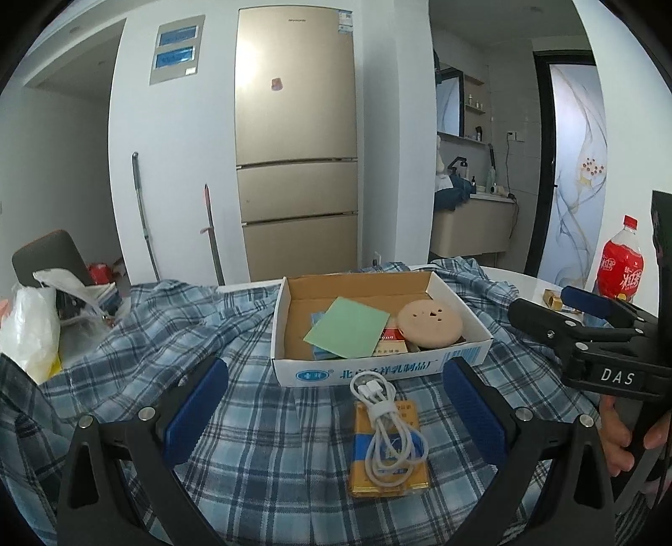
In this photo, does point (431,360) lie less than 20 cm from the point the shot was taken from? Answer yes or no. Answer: No
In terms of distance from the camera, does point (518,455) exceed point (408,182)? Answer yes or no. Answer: No
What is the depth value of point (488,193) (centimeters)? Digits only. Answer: 165.9
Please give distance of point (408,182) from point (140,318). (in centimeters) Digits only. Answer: 130.6
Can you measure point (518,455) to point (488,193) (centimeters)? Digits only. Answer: 210.6
